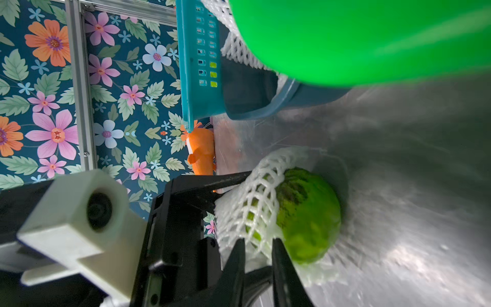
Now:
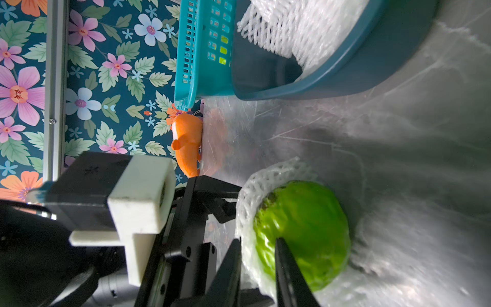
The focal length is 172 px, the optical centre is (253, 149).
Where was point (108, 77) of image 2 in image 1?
[126, 107]
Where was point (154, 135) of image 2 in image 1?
[172, 152]
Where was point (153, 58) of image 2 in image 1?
[162, 82]
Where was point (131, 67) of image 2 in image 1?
[144, 94]
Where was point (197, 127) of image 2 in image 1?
[209, 139]
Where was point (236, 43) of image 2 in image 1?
[224, 66]
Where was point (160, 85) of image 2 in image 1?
[171, 105]
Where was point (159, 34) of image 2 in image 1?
[165, 59]
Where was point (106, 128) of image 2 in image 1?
[130, 152]
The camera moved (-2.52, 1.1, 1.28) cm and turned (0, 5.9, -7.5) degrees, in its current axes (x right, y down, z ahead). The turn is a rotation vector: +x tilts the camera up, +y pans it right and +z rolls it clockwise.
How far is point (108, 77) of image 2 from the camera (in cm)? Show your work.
Same point in image 1: (126, 107)
Lens distortion: small
With the camera's turn undone = (126, 107) rotated by (0, -5.9, 7.5) degrees = (104, 85)
Shift in y = 85 − 77 = 8 px, too small to triangulate
Depth ≈ 53.4 cm
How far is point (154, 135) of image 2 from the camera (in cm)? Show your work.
Same point in image 1: (172, 152)
Lens distortion: small
With the camera's turn undone = (172, 152) rotated by (0, -5.9, 7.5) degrees = (150, 140)
Shift in y = 140 − 135 = 5 px, too small to triangulate
Depth ≈ 62.0 cm
